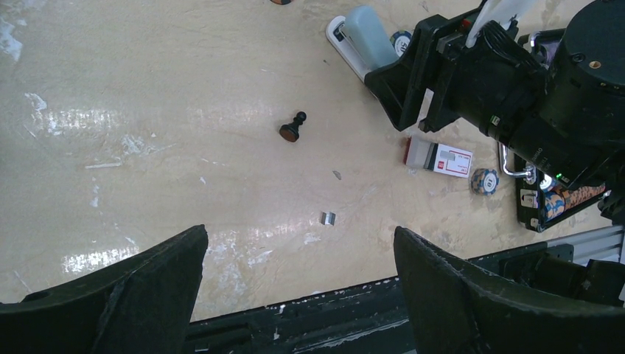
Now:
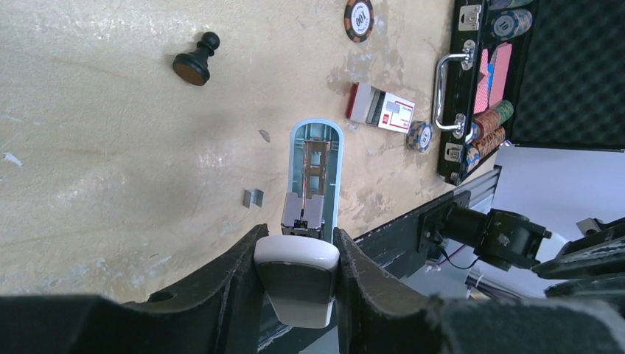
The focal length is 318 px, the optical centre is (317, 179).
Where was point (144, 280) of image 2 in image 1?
[255, 263]
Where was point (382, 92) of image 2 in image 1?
[435, 144]
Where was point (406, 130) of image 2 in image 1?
[465, 175]
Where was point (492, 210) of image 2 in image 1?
[591, 261]
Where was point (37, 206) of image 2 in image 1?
[208, 206]
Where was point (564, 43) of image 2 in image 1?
out of view
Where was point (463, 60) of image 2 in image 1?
hidden
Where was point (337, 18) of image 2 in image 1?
hidden
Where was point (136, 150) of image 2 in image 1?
[257, 180]
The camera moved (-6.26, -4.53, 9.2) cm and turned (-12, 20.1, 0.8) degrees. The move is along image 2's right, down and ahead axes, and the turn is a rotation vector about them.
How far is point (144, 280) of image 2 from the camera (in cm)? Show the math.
Match in image 1: (255, 263)
Lens distortion: small
Without the rotation = (255, 263) rotated by (12, -20.1, -0.8) degrees = (130, 202)
Disparity in y = 202 - 280 = -78 px
Pixels from centre = 202 - 179 = 23 px
Depth = (focal length * move down - pixels from centre * move ahead) / disparity = (318 * (-4.53) - 23 * 9.2) / (-78) = (-1440.54 - 211.6) / (-78) = -1652.14 / (-78) = 21.2 cm
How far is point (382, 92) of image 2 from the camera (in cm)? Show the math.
Match in image 1: (435, 144)
Lens distortion: small
Without the rotation = (435, 144) rotated by (12, -20.1, -0.8) degrees = (320, 77)
Disparity in x = 320 - 382 = -62 px
Pixels from centre = 320 - 317 = 3 px
Depth = (focal length * move right - pixels from centre * move ahead) / disparity = (318 * (-6.26) - 3 * 9.2) / (-62) = (-1990.68 - 27.6) / (-62) = -2018.28 / (-62) = 32.6 cm
